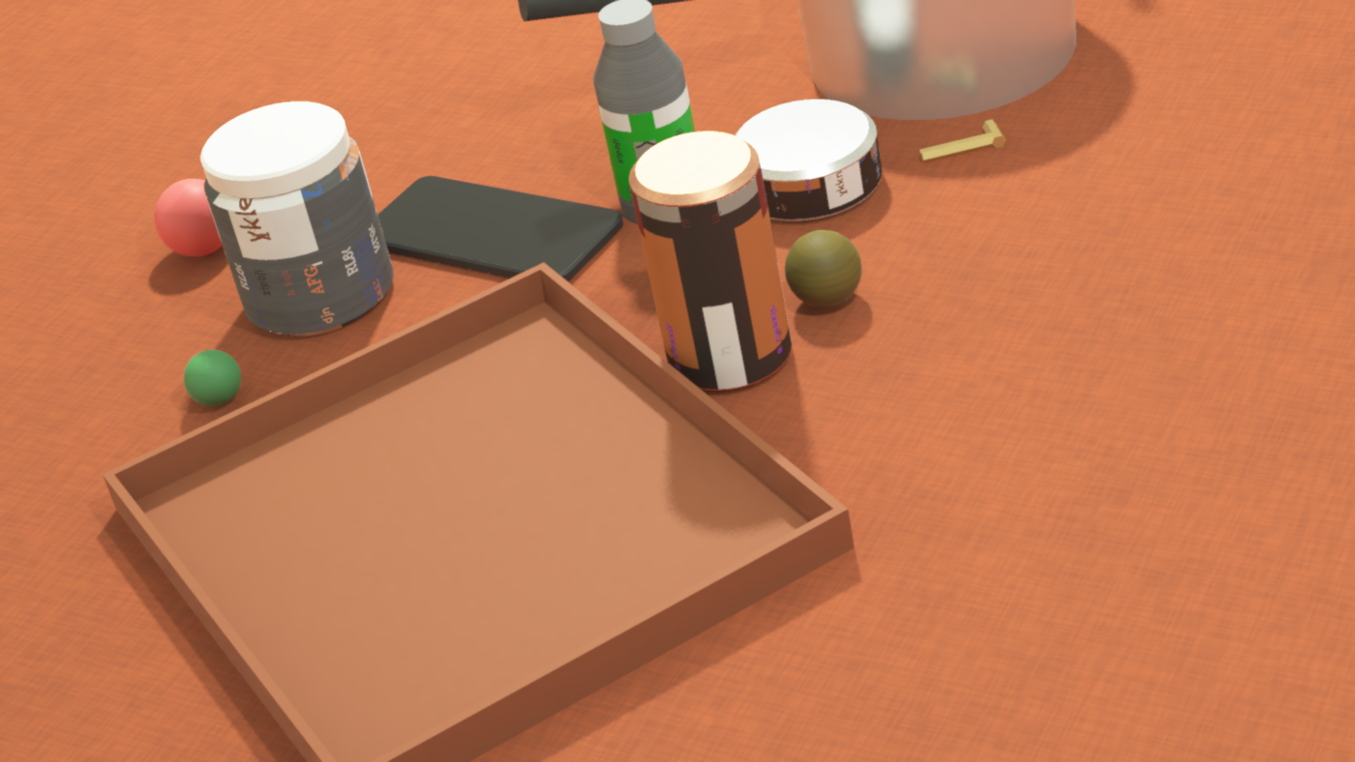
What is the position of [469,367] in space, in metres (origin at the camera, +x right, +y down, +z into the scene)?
(-0.112, -0.007, 1.311)

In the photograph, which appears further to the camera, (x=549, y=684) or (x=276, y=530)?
(x=276, y=530)

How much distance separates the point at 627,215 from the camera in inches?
55.44

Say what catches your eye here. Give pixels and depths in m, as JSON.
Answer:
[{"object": "phone", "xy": [495, 228], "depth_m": 1.413}, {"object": "tray", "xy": [470, 526], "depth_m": 1.200}]

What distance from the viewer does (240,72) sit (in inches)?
64.87

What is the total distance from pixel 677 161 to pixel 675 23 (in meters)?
0.402

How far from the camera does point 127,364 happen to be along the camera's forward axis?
1.378 metres

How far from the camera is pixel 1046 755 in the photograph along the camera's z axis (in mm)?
1015

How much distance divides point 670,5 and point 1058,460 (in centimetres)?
56.7

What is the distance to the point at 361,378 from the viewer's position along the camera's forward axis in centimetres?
130.8

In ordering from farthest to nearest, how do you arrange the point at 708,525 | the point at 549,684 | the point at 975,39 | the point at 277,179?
the point at 975,39 > the point at 277,179 > the point at 708,525 > the point at 549,684

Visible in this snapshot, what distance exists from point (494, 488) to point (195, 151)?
17.96 inches

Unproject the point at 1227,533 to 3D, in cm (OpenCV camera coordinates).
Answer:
(25.0, 6.9, 110.7)

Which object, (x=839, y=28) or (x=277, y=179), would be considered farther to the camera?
(x=839, y=28)

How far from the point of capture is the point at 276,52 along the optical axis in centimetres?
166.2

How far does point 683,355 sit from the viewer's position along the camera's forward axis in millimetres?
1250

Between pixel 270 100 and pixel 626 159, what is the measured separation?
33.7cm

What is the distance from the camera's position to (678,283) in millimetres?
1220
